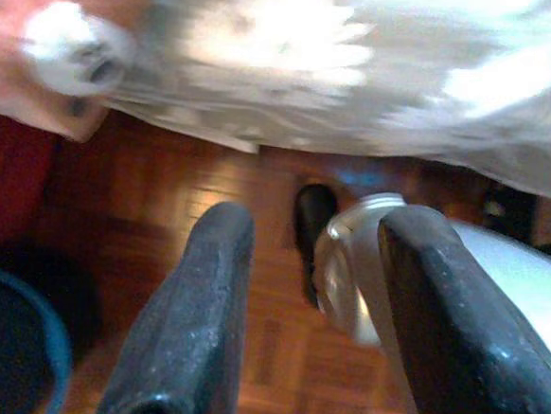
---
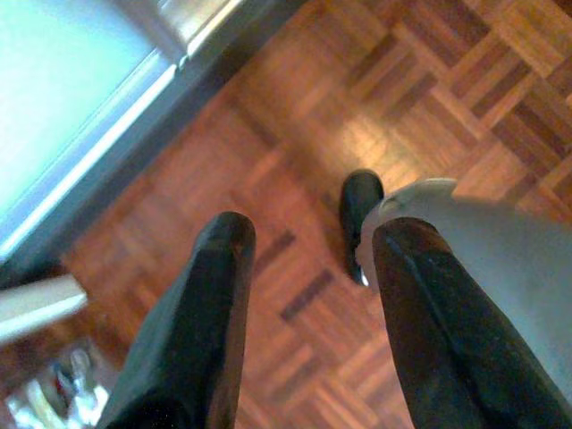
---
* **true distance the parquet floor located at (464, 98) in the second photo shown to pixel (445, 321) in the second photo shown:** 69 cm
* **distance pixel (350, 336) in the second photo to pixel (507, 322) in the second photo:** 63 cm
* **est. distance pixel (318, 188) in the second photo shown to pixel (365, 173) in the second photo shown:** 9 cm
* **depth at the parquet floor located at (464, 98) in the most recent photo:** 64 cm
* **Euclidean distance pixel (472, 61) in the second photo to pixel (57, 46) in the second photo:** 63 cm
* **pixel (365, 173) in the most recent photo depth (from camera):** 64 cm
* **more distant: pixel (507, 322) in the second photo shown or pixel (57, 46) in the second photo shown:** pixel (57, 46) in the second photo shown
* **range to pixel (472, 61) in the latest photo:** 64 cm
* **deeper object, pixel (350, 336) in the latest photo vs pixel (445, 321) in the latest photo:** pixel (350, 336) in the latest photo
